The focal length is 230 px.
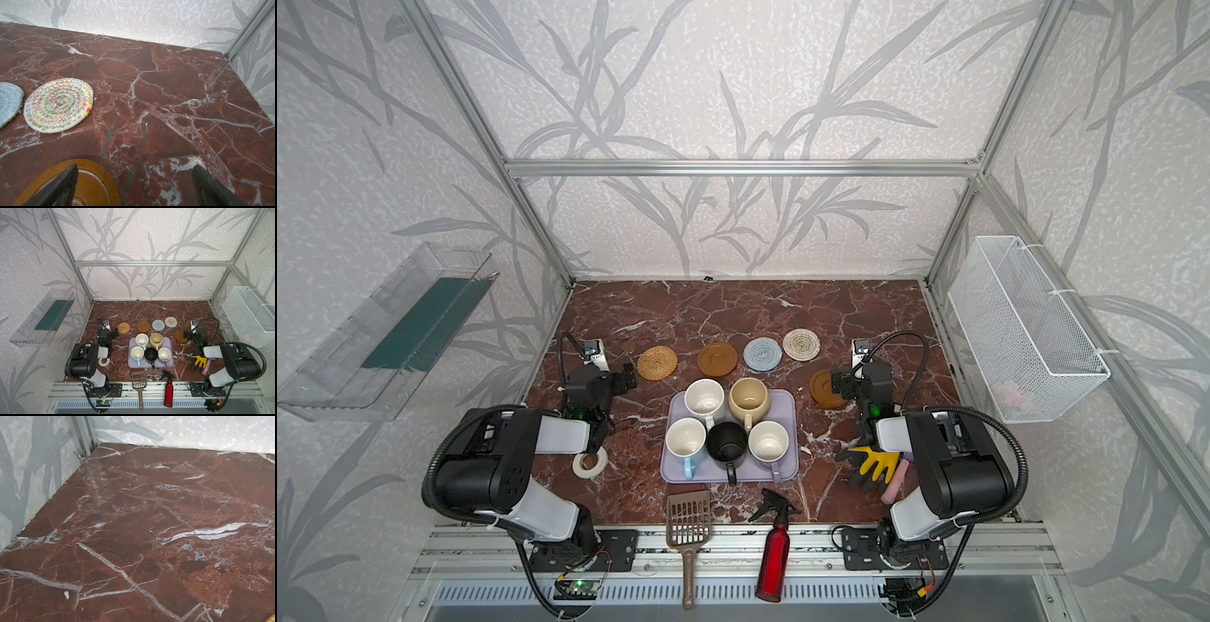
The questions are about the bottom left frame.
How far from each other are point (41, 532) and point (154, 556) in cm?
14.0

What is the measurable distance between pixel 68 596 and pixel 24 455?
9.73 inches

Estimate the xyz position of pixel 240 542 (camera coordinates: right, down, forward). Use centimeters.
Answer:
(11.0, 2.3, 23.0)

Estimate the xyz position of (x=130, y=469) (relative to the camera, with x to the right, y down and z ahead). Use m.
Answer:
(-0.007, -0.068, 0.371)

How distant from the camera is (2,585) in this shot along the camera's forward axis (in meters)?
0.239

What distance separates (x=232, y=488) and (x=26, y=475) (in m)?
0.305

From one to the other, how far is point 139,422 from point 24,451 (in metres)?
0.195

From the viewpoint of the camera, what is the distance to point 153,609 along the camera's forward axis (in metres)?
0.191

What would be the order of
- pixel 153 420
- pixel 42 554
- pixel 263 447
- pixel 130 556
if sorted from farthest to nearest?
pixel 153 420 > pixel 263 447 > pixel 42 554 > pixel 130 556

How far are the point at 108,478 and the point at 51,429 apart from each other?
0.145 m

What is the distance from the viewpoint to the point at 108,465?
389 millimetres

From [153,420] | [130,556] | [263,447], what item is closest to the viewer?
[130,556]

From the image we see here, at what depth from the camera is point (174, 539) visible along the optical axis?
24.8cm

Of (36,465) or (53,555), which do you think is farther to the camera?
(36,465)

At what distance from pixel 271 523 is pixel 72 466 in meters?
0.376

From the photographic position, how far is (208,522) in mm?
259

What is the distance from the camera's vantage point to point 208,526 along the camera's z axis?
25.5cm

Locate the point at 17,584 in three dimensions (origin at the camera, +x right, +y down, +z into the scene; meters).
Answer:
(-0.113, 0.061, 0.238)

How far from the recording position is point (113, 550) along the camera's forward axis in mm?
250

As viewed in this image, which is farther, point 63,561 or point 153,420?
point 153,420

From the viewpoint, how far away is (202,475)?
33.3cm

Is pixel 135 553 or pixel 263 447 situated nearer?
pixel 135 553

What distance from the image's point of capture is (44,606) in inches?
8.41
